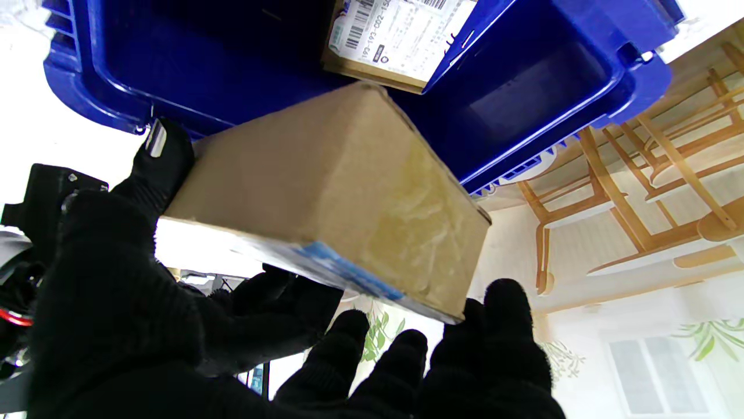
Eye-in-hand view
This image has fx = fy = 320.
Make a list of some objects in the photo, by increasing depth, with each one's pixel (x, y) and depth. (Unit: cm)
- blue plastic crate: [519, 78]; 25.1 cm
- wooden chair: [600, 202]; 58.5 cm

